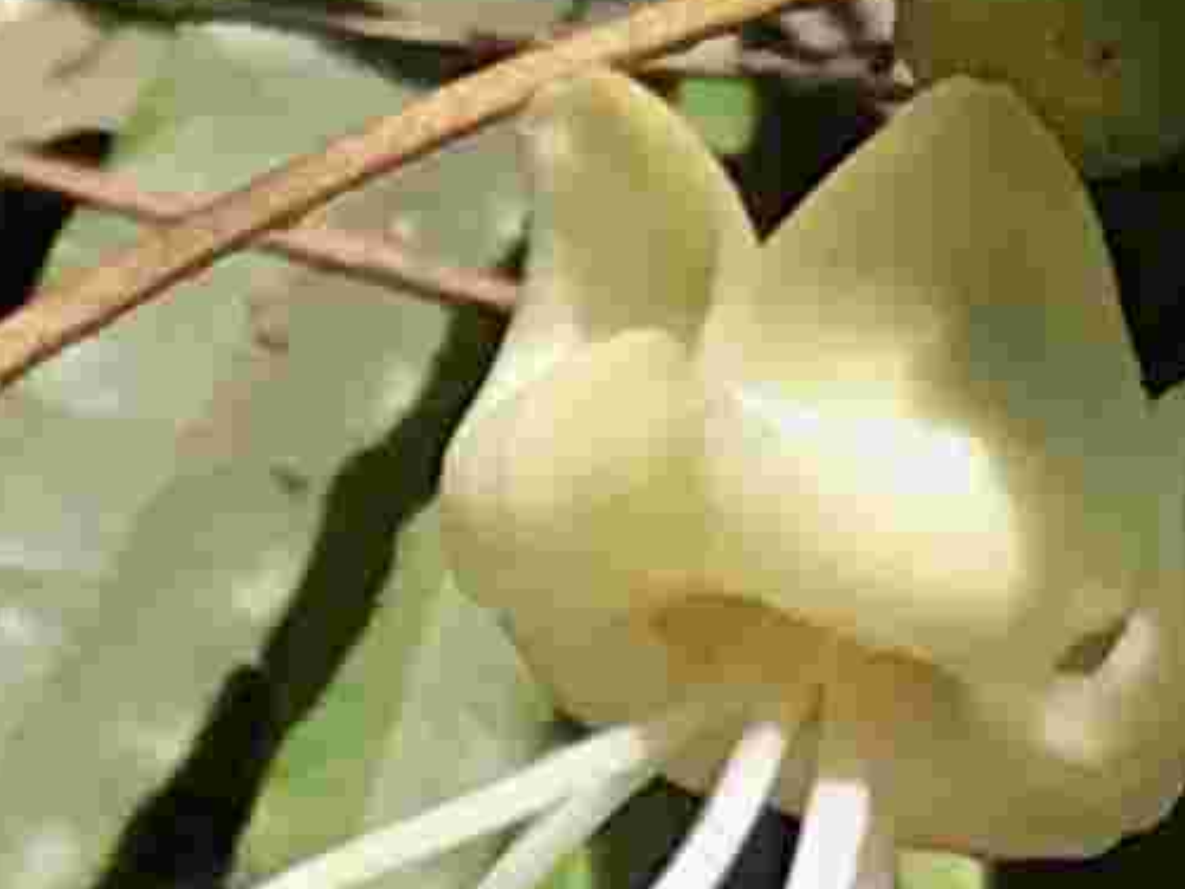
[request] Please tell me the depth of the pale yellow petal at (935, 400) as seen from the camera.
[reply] 25.6 cm.
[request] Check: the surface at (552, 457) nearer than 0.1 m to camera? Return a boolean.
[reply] False
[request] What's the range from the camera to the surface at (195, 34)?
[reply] 34.8 cm.
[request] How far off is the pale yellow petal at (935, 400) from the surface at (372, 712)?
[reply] 8.8 cm.
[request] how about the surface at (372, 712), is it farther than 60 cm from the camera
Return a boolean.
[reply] False
